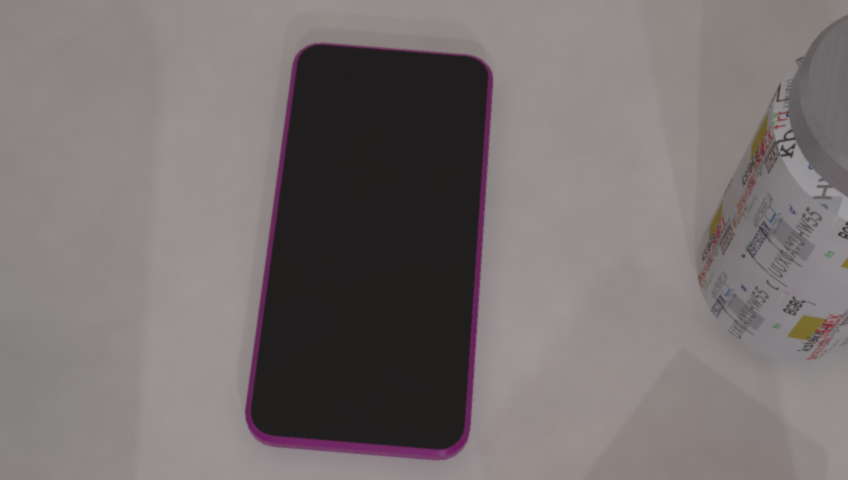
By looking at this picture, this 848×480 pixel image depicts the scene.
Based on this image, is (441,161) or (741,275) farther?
(441,161)

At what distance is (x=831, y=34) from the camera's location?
39.0 cm

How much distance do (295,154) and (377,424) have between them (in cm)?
10.8

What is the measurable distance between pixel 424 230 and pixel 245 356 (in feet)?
0.257

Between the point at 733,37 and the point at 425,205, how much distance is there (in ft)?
0.481

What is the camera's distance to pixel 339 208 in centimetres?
50.0

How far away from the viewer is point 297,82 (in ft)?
1.712

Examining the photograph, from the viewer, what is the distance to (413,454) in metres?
0.465

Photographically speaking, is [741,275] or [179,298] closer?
[741,275]

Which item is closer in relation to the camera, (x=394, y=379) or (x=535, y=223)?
(x=394, y=379)

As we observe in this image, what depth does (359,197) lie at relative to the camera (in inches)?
19.78

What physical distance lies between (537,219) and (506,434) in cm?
8.4

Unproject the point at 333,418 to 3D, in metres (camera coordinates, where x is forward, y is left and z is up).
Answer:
(0.467, 0.031, -0.061)

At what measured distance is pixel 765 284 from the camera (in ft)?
1.457

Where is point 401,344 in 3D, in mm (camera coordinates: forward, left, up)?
(479, 8, -36)

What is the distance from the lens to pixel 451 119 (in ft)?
1.696

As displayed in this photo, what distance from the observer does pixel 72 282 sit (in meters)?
0.494

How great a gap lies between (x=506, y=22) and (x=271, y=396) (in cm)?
18.0

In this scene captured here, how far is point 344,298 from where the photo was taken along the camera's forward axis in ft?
1.594

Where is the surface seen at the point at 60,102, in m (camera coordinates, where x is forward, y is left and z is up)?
(0.525, 0.139, 0.053)

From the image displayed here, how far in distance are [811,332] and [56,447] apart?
25.8 cm
